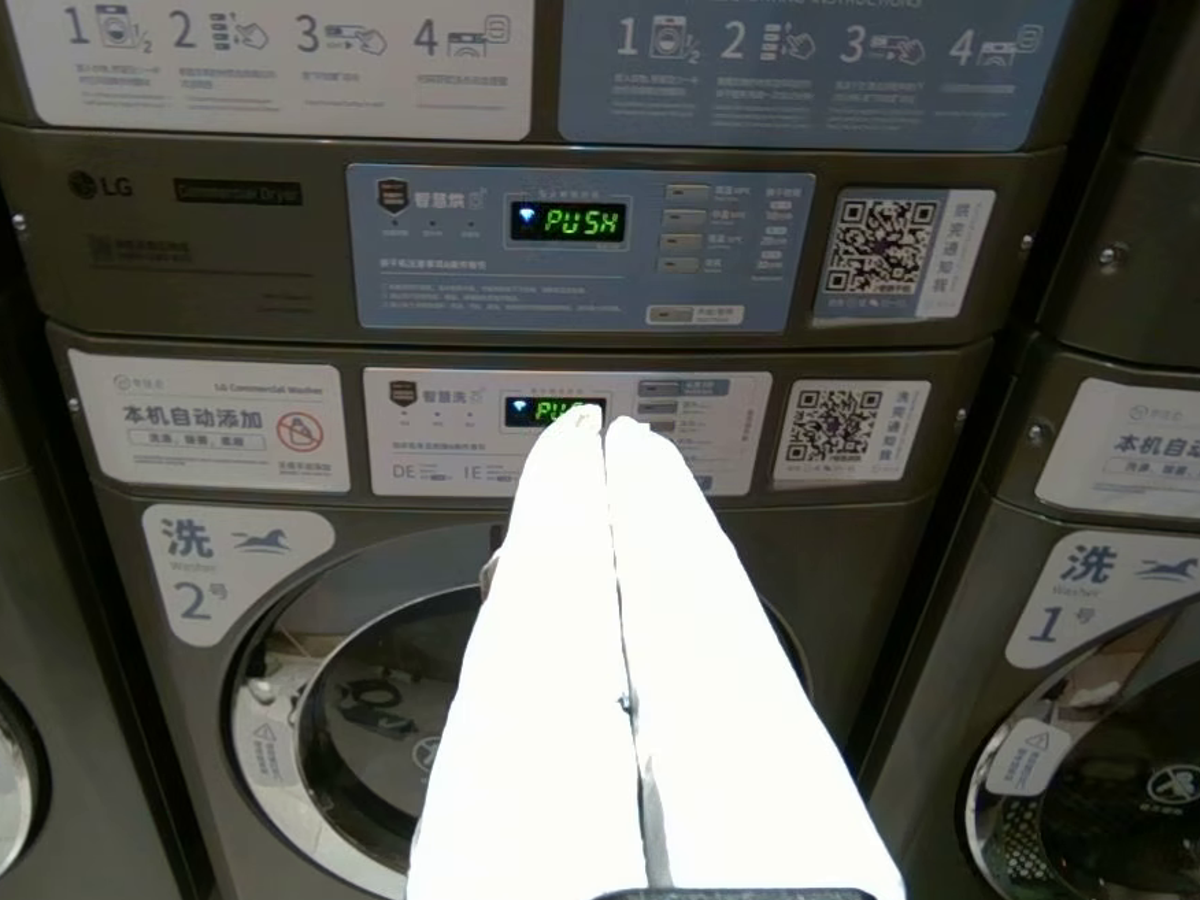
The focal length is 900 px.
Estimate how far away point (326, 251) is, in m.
0.559
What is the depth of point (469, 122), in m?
0.514
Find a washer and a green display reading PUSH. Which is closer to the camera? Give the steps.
Washer: pixel (1130, 782), depth ≈ 84.3 cm
Green display reading PUSH: pixel (547, 221), depth ≈ 54.8 cm
Depths: 54.8 < 84.3
Closer: green display reading PUSH
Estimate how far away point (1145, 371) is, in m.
0.606
